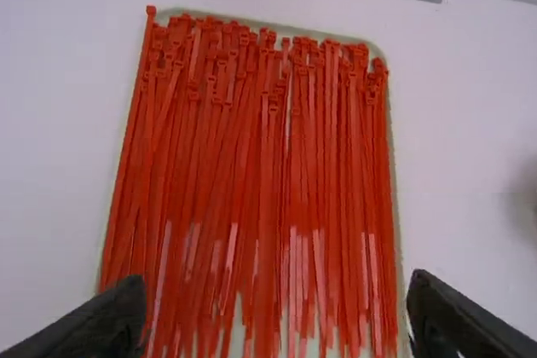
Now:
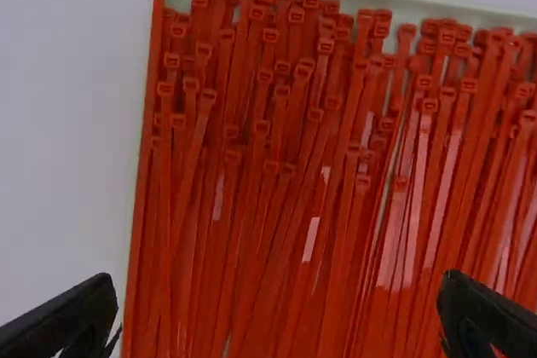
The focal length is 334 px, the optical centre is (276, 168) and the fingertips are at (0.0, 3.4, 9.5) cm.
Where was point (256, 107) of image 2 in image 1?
[207, 71]
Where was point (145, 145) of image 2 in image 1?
[137, 88]
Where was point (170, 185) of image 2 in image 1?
[154, 106]
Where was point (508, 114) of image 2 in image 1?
[343, 75]
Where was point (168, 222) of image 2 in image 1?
[151, 126]
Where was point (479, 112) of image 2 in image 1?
[329, 75]
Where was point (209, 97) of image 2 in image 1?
[179, 65]
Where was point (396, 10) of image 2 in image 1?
[279, 33]
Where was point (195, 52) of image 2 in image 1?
[171, 43]
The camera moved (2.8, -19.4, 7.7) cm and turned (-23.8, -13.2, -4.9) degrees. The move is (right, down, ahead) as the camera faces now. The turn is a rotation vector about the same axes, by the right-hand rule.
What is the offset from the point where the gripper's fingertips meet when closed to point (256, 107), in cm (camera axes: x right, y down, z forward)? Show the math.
Match in image 1: (207, 71)
Lens distortion: small
Corrected for the turn = (207, 71) rotated by (23.8, 13.2, 4.9) degrees = (296, -112)
Shift in y = -112 − 107 = -219 px
Pixels from centre = -112 − 168 = -280 px
Depth = (focal length × move down − pixels from centre × move ahead) / shift = (334 × (-19.4) − (-280) × 7.7) / (-219) = (-6479.6 − (-2156)) / (-219) = -4323.6 / (-219) = 19.7 cm
Right of the camera = (x − centre x) × depth / focal length = (256 − 276) × 19.7 / 334 = -1.2 cm
Down from the camera = (y − centre y) × depth / focal length = (107 − 168) × 19.7 / 334 = -3.6 cm
From the fingertips = (right, down, depth) − fingertips = (-1.2, -3.6, 19.7) − (0.0, 3.4, 9.5) = (-1.2, -7.0, 10.2) cm
Is that point where the fingertips would close? no
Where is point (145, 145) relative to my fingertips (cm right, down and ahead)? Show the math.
Match in image 1: (137, 88)
Lens distortion: small
Corrected for the turn = (137, 88) rotated by (23.8, 13.2, 4.9) degrees = (216, -84)
Shift in y = -84 − 145 = -229 px
Pixels from centre = -84 − 168 = -252 px
Depth = (focal length × move down − pixels from centre × move ahead) / shift = (334 × (-19.4) − (-252) × 7.7) / (-229) = (-6479.6 − (-1940.4)) / (-229) = -4539.2 / (-229) = 19.8 cm
Right of the camera = (x − centre x) × depth / focal length = (145 − 276) × 19.8 / 334 = -7.8 cm
Down from the camera = (y − centre y) × depth / focal length = (145 − 168) × 19.8 / 334 = -1.4 cm
From the fingertips = (right, down, depth) − fingertips = (-7.8, -1.4, 19.8) − (0.0, 3.4, 9.5) = (-7.8, -4.8, 10.3) cm
Is that point where the fingertips would close? no
